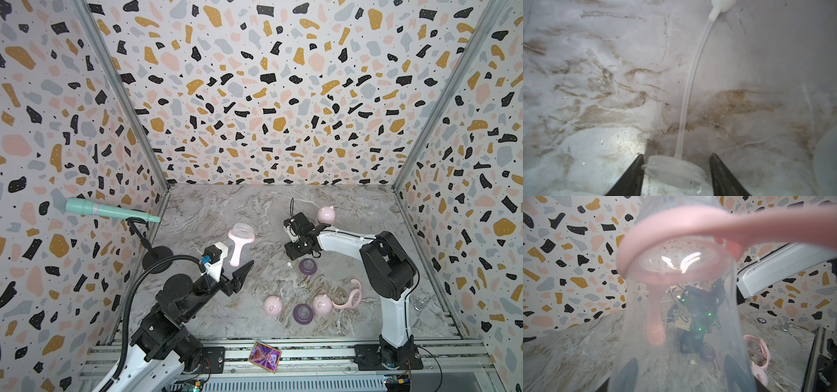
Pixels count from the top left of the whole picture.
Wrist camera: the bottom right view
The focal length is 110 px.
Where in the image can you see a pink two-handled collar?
[676, 238]

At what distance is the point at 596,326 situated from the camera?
1.697ft

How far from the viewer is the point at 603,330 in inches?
19.60

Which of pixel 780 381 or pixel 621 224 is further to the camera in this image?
pixel 621 224

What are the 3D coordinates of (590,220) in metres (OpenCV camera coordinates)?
(-0.350, -0.289, 0.436)

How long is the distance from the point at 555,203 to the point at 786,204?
0.951 m

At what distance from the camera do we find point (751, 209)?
0.629 metres

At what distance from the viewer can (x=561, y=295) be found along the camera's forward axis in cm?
46.4

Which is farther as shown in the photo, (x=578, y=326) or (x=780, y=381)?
(x=578, y=326)

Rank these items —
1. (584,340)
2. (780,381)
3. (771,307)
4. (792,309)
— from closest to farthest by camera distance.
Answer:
1. (780,381)
2. (584,340)
3. (792,309)
4. (771,307)

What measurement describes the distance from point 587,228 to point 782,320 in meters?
0.994

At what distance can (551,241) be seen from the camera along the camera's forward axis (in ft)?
1.292

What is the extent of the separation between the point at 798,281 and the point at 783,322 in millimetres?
203

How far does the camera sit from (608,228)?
0.481 m

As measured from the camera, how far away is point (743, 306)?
0.674 metres

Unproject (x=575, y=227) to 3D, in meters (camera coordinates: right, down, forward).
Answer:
(-0.392, -0.252, 0.417)

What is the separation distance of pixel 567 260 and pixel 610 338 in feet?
1.120

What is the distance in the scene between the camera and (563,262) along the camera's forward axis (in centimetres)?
43.2
